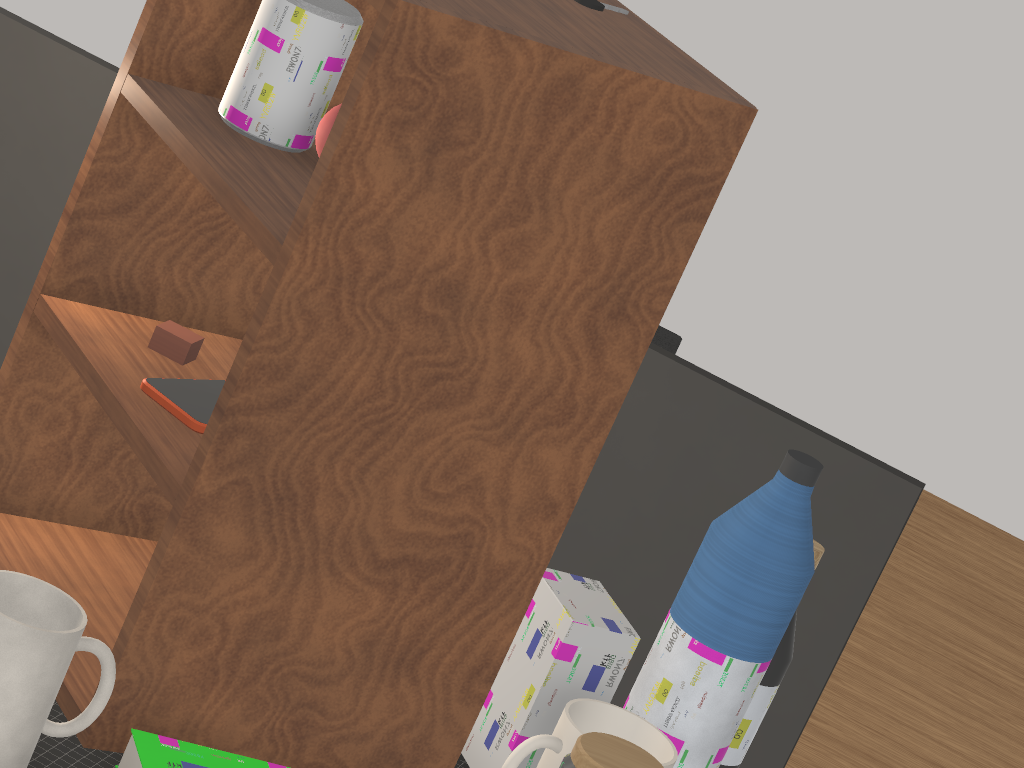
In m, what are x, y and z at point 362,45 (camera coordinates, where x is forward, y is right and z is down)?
(2.383, -0.114, -0.259)

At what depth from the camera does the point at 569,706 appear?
2.292 meters

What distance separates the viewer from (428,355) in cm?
213.7

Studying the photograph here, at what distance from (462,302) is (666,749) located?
1.315 ft

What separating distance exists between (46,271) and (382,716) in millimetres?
426

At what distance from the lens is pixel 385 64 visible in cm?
201.7

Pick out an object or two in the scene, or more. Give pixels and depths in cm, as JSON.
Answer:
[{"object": "can", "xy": [289, 71], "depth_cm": 226.0}, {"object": "block", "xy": [176, 342], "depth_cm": 234.2}]

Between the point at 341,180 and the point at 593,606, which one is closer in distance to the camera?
the point at 341,180

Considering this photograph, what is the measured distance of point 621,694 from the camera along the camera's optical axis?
282.2cm

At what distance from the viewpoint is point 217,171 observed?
7.102ft

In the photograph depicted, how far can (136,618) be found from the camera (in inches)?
83.96

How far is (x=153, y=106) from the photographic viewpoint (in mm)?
2262

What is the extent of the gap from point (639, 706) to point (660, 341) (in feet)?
8.197

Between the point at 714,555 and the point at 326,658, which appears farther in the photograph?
the point at 714,555

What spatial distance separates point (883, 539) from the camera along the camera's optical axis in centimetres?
272.4

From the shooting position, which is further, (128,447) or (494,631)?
(128,447)

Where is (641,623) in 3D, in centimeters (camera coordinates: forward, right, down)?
(280.5, 11.6, 21.5)

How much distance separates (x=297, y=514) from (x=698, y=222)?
0.346 meters
